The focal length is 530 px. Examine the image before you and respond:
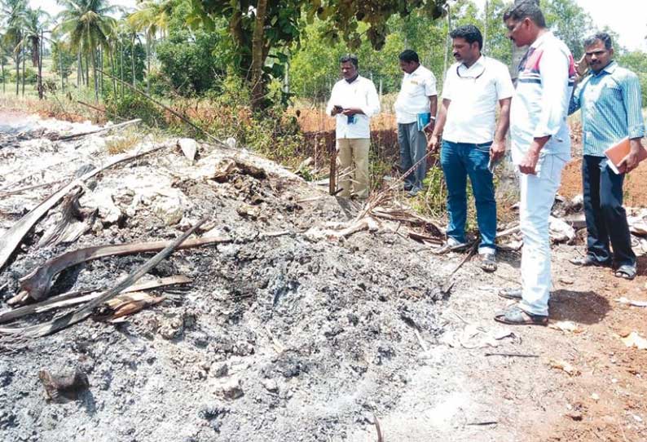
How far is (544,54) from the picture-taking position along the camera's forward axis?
10.5ft

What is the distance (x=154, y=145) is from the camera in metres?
5.25

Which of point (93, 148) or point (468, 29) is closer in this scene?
point (468, 29)

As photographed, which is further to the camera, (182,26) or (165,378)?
(182,26)

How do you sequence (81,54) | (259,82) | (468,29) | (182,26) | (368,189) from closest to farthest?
(468,29)
(368,189)
(259,82)
(182,26)
(81,54)

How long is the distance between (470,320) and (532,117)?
1.38m

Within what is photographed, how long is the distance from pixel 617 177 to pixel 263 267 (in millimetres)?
2877

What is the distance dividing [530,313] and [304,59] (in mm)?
21041

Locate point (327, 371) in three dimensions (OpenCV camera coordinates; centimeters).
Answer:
(2, 80, 281)

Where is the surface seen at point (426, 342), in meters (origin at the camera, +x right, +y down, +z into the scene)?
(0.64, 0.76, 3.27)

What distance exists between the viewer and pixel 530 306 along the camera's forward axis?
11.4 ft

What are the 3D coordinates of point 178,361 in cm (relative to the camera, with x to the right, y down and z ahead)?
(-73, 71, 266)

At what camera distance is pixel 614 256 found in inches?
173

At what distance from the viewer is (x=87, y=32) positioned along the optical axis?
39156mm

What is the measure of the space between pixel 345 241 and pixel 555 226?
8.02 ft

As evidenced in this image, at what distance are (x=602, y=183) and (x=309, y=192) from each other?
8.33 feet

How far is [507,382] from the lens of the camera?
113 inches

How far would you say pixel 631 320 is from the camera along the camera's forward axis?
143 inches

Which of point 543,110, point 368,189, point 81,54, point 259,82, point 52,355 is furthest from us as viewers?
point 81,54

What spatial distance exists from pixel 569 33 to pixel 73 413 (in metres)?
67.4

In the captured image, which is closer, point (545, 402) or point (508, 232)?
point (545, 402)

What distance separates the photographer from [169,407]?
7.99 ft

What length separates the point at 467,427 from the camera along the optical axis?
2523 mm
